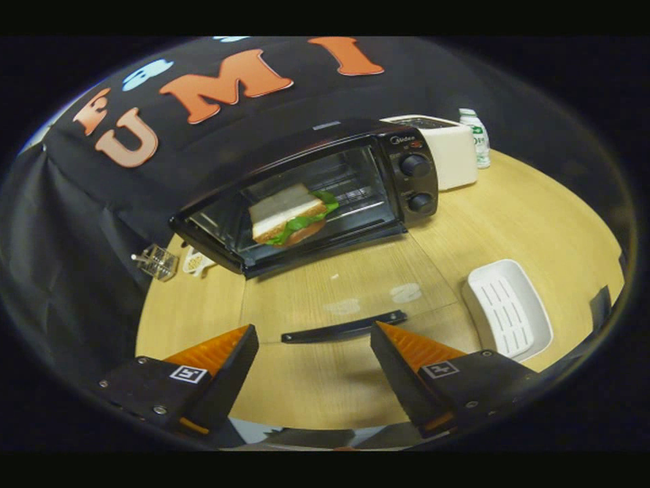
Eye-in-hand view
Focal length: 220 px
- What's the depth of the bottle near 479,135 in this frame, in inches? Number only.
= 12.4
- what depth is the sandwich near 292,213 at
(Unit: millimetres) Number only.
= 298
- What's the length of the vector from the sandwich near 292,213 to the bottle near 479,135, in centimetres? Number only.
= 41.8
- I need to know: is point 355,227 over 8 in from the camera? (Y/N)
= Y
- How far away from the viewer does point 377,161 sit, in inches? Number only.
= 9.4
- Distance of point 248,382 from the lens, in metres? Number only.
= 0.236
